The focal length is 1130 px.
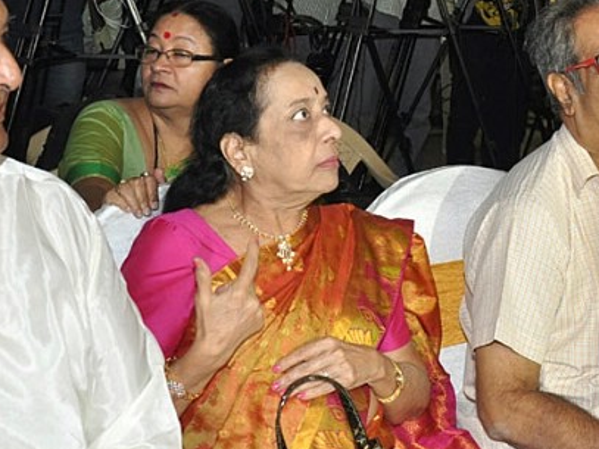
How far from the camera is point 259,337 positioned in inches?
69.4

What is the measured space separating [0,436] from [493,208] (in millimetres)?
867

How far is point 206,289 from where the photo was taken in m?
1.70

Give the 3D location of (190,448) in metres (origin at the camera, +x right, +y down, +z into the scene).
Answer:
(-0.16, 0.33, 1.74)

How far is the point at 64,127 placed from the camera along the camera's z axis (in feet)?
9.26

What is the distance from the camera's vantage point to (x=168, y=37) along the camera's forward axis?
246 centimetres

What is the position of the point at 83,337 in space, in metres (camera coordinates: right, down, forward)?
(-0.26, 0.13, 1.43)

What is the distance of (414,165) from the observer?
191 inches

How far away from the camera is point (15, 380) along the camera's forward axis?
1370mm

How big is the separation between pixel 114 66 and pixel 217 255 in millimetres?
2305

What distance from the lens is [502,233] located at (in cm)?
178

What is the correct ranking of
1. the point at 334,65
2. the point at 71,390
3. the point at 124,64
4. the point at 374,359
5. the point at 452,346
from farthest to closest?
1. the point at 334,65
2. the point at 124,64
3. the point at 452,346
4. the point at 374,359
5. the point at 71,390

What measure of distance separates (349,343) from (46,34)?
2.02 metres

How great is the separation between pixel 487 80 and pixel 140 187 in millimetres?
2820

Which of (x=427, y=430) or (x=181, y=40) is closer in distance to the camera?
(x=427, y=430)

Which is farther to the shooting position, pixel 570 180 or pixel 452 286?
pixel 452 286

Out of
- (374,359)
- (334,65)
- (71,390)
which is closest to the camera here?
(71,390)

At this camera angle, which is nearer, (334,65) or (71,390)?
(71,390)

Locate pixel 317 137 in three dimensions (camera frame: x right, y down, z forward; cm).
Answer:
(3, -14, 179)

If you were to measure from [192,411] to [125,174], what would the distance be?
0.90 m

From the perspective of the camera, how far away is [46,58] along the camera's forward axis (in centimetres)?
340

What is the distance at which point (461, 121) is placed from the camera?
16.4 ft

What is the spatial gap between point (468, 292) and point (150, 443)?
0.66m
